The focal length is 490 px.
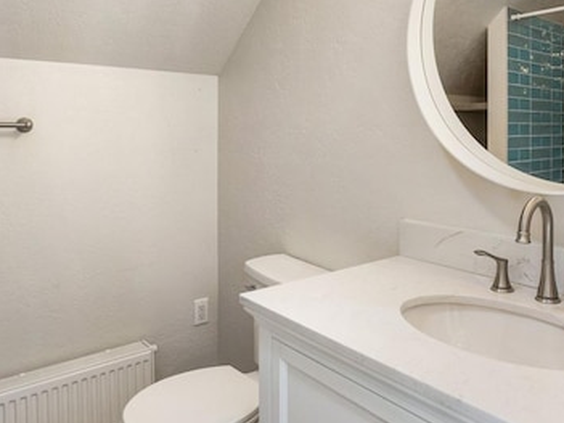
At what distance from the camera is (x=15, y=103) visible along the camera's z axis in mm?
1723

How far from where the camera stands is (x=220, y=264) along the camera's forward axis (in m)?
2.27

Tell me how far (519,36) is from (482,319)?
0.67 metres

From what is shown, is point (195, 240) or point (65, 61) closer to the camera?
point (65, 61)

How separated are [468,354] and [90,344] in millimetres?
1607

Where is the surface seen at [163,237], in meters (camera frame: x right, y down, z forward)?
(-0.50, 0.10, 2.11)

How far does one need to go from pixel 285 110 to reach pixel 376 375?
1187 millimetres

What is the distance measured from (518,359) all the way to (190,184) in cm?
150

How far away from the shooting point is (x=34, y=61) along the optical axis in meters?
1.72

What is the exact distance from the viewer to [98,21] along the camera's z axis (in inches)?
66.1

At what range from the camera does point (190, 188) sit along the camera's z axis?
216cm

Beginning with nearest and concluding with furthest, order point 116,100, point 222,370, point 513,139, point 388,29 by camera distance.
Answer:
point 513,139
point 388,29
point 222,370
point 116,100

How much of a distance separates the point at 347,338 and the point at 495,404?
0.27m

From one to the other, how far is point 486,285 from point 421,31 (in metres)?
0.69

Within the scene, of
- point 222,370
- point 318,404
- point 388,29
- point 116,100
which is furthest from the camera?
point 116,100

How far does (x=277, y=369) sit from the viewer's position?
1.06 meters

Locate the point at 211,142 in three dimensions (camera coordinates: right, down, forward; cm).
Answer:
(-32, -32, 219)

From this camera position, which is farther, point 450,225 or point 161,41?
point 161,41

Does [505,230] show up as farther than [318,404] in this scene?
Yes

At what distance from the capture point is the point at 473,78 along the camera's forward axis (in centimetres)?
120

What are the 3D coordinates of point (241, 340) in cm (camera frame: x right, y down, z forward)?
(-17, 54, 215)

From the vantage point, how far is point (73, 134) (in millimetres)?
1843

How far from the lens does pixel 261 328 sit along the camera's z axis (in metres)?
1.10
